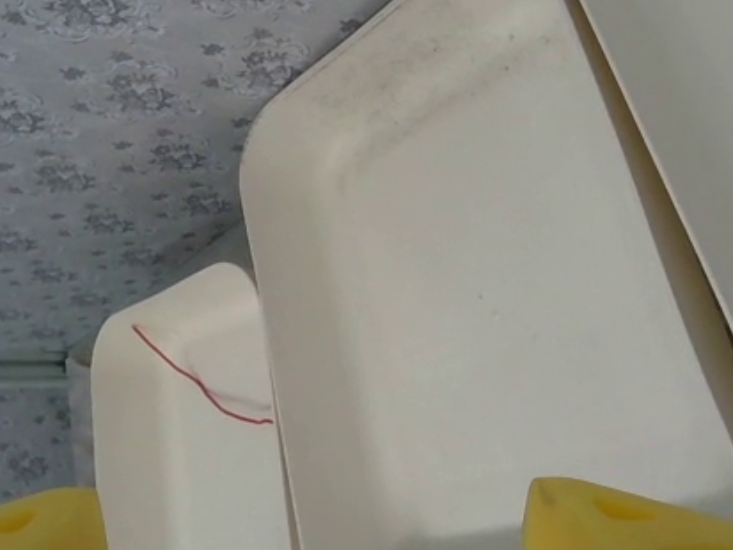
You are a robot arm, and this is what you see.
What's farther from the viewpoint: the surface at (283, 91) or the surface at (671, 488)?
The surface at (283, 91) is more distant.
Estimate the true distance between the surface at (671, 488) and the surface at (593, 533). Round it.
Approximately 12 inches.
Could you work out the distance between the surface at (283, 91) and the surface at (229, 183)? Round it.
It comes to 5 inches.
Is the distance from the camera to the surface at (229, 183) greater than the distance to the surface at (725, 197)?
Yes.
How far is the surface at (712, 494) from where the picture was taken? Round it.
That's 14 inches.
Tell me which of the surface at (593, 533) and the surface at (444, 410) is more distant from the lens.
The surface at (444, 410) is the more distant one.
